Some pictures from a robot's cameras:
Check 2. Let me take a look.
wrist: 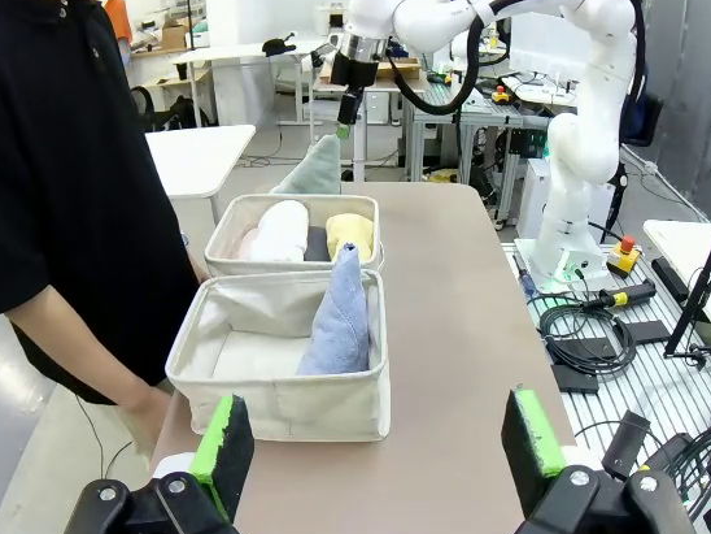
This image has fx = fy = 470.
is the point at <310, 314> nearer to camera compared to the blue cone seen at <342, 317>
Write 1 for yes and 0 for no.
0
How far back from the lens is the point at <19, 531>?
115.2 cm
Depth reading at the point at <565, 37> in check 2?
230.3 cm
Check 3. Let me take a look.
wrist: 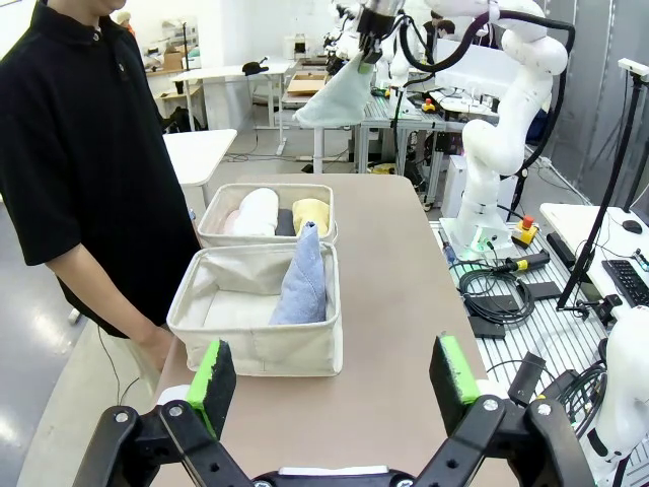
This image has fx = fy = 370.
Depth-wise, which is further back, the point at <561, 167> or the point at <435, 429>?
the point at <561, 167>
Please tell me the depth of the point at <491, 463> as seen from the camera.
46.6 cm
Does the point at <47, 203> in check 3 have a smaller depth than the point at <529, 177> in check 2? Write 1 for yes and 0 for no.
1
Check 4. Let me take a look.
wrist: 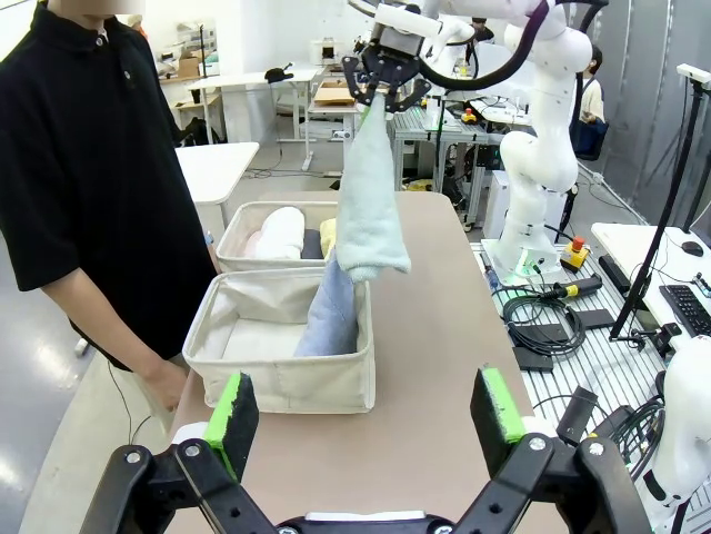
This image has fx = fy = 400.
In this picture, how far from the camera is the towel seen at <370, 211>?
47.4 cm
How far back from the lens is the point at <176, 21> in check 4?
355.3 cm
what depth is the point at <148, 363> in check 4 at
67.2 cm
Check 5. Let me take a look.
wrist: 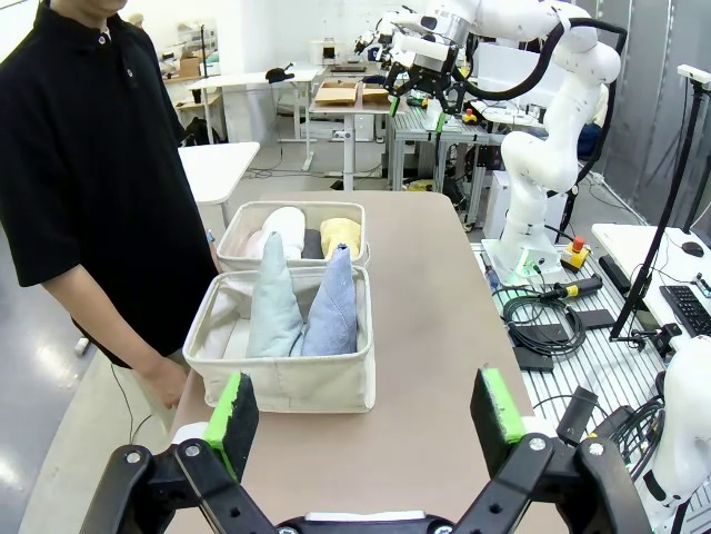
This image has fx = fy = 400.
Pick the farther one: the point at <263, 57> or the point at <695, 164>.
the point at <263, 57>
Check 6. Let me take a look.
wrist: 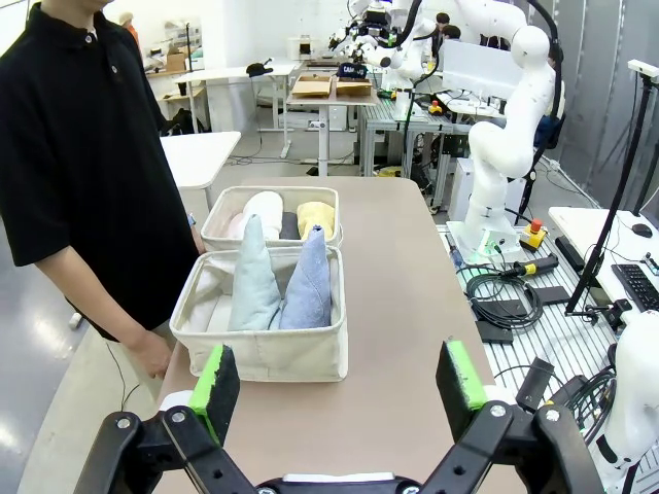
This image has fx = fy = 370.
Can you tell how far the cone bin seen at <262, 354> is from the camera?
56.6 cm
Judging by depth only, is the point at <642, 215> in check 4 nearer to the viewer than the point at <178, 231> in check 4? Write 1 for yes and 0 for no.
0
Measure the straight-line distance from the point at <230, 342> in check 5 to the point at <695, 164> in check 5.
355.7 cm
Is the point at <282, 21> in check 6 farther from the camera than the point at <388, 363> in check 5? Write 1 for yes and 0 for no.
1
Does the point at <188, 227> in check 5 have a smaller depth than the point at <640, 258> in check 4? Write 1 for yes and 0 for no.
1
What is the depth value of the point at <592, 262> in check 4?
118.1 cm
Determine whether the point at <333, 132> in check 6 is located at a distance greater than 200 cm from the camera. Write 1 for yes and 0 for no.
1
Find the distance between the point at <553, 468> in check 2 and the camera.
9.8 cm
